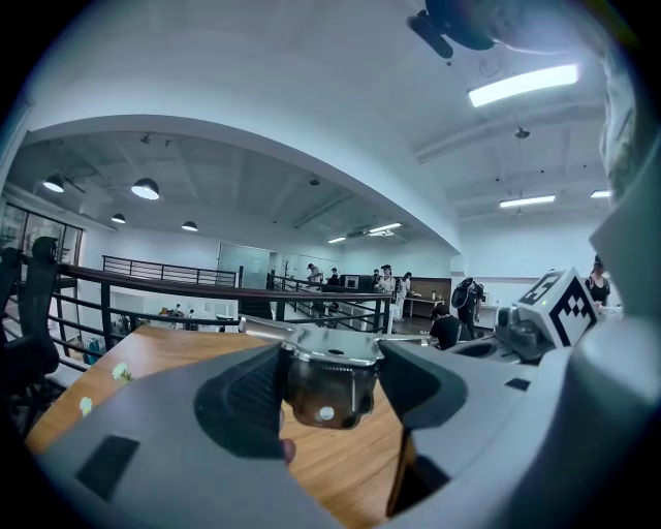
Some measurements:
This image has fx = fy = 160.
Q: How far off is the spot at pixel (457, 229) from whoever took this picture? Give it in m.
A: 3.44 metres
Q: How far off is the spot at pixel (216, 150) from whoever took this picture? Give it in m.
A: 2.52 metres
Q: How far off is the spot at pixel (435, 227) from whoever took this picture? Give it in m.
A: 2.47 metres
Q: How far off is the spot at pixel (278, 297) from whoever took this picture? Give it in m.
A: 1.05 metres
